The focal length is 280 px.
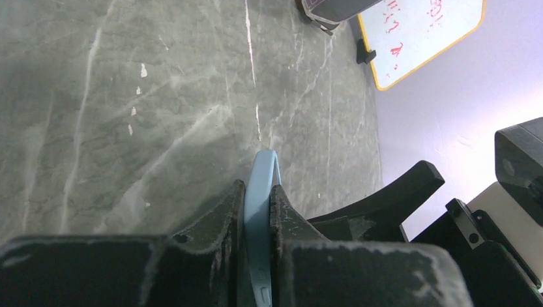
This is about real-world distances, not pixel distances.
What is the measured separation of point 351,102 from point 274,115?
29.3cm

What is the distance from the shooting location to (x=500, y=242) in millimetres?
157

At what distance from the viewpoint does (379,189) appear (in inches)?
26.43

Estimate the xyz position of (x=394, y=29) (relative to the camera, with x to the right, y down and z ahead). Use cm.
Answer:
(24.7, -24.9, 56.1)

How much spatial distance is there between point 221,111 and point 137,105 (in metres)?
0.062

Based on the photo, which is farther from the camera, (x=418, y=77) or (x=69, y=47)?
(x=418, y=77)

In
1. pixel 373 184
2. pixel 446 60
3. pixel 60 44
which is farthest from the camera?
pixel 446 60

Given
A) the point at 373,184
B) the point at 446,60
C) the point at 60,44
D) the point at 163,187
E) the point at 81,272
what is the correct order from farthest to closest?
the point at 446,60 > the point at 373,184 > the point at 163,187 > the point at 60,44 > the point at 81,272

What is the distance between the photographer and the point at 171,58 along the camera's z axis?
0.497 feet

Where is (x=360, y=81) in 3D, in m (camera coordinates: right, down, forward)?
(0.188, -0.151, 0.591)

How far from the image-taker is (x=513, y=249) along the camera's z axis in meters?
0.151

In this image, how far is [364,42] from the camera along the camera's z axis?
1.822ft

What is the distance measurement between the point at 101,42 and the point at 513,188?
0.752ft

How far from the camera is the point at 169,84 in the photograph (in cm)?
14.9

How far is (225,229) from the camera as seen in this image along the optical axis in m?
0.084

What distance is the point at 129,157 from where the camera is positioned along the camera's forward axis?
12.5 centimetres

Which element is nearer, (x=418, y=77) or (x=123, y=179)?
(x=123, y=179)

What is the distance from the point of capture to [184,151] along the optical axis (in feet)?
0.505

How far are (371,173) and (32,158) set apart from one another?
59.8cm

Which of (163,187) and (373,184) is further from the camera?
(373,184)

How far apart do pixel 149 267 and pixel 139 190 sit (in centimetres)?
10.6

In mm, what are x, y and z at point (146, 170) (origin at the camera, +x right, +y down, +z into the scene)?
(-59, 8, 133)

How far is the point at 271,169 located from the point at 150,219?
63 mm
